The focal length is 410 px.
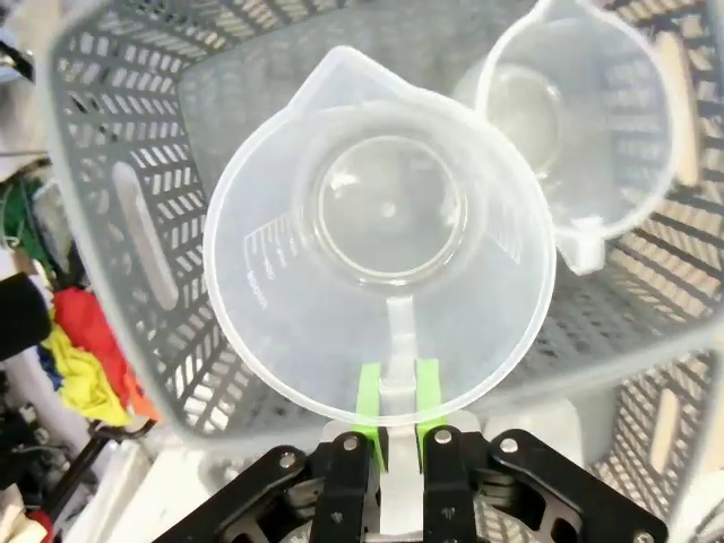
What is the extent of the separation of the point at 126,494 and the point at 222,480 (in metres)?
1.555

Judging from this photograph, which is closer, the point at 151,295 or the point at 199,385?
the point at 151,295

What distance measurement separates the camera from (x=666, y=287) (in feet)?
0.659

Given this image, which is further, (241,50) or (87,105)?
(241,50)

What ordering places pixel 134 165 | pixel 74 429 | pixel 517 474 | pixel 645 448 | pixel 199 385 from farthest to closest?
1. pixel 74 429
2. pixel 645 448
3. pixel 199 385
4. pixel 134 165
5. pixel 517 474

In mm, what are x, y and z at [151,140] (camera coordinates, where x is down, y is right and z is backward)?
(-81, -126, -210)

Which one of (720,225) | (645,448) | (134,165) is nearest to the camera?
(720,225)

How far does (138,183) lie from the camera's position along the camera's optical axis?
0.643 feet

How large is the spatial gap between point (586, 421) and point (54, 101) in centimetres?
44.2

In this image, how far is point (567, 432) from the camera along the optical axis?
27.2 centimetres

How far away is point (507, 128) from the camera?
23.6 cm

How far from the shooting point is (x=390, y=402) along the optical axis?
0.121 m

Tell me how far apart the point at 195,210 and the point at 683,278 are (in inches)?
12.08

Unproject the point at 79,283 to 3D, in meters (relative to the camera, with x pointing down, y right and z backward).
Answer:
(0.017, -0.937, -1.121)

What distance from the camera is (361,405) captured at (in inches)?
4.67

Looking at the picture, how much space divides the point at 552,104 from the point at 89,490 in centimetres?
237.8

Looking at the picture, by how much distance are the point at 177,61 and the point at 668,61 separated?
0.319 meters

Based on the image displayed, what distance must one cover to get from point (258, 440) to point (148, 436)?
1.659 m

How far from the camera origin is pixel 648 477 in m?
0.254

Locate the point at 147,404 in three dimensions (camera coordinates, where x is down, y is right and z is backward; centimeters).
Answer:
(41.8, -72.2, -118.9)

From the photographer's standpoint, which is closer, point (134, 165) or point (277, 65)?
point (134, 165)

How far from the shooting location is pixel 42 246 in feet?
3.514

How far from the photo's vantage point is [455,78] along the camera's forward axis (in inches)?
9.18
